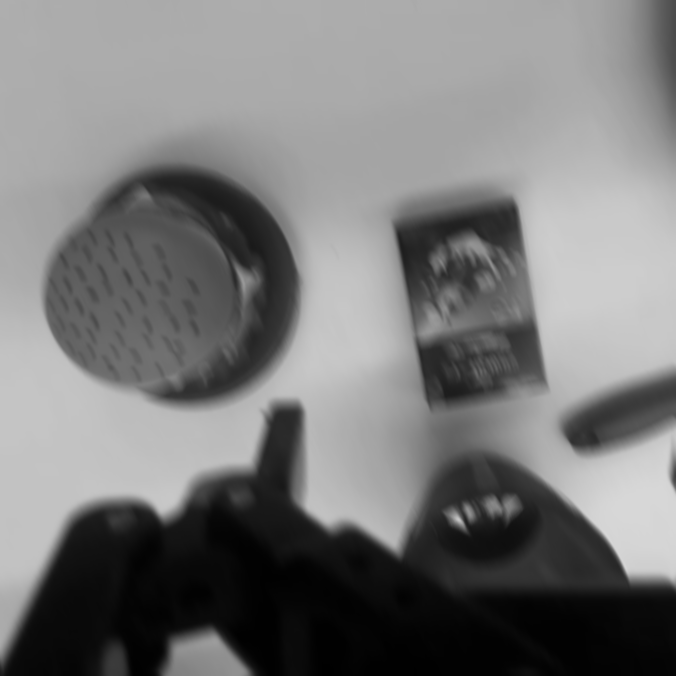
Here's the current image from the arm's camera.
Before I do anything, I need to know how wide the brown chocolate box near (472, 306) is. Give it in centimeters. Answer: Approx. 4.7 cm.
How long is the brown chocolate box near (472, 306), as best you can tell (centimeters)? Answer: Approx. 7.4 cm.
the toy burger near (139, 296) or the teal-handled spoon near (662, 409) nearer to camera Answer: The toy burger.
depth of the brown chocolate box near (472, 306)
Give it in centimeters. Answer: Approx. 27.0 cm.
